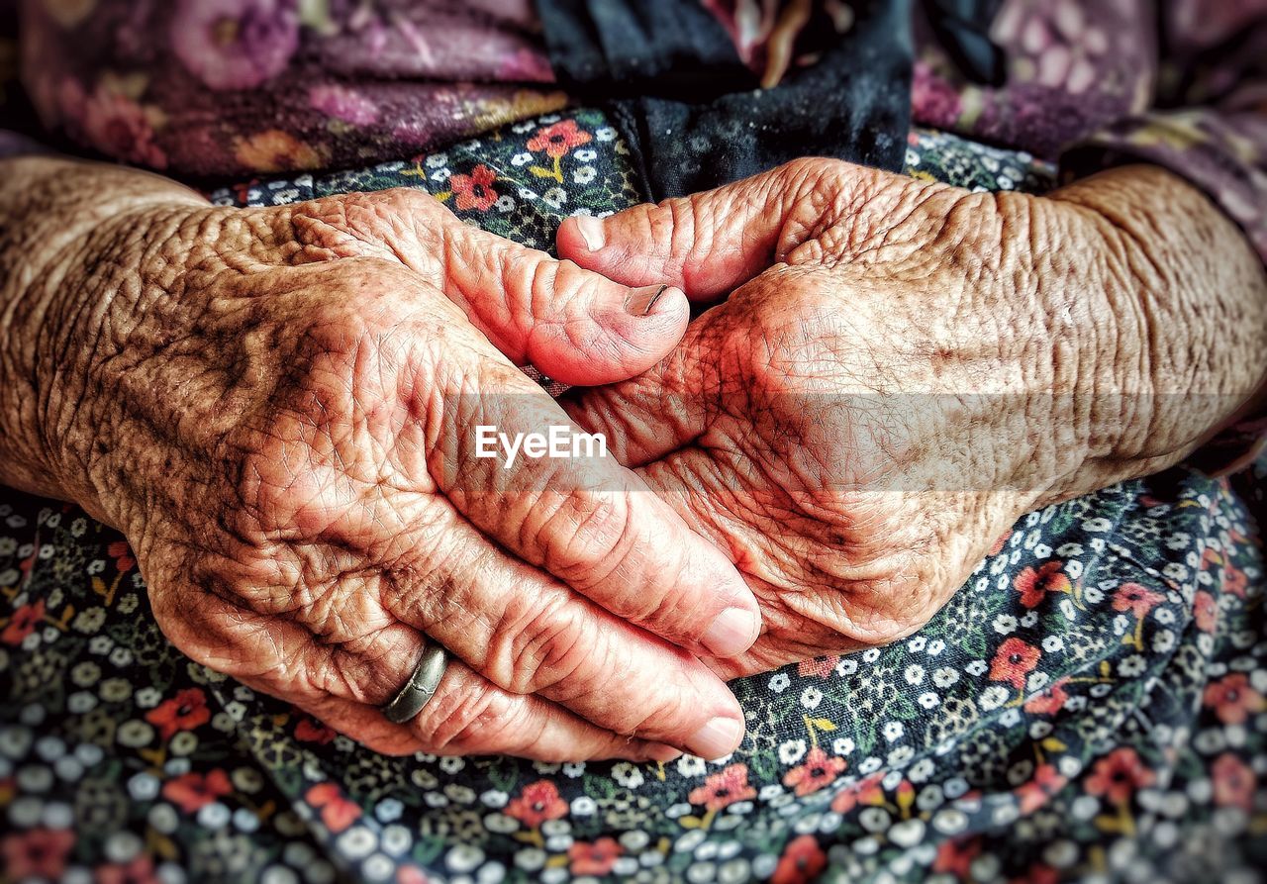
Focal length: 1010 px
**how far behind the spot at pixel (504, 718), depth-wise, is the spot at pixel (920, 212)? A rough figure will do.**
roughly 4 cm

**For this image, determine the depth of the silver ring at (417, 687). A rough figure will do.**
roughly 22 cm

**Estimate, in the real 3D scene, the distance from the silver ring at (417, 687) to the spot at pixel (169, 349). A rough figure will do.**
roughly 10 cm

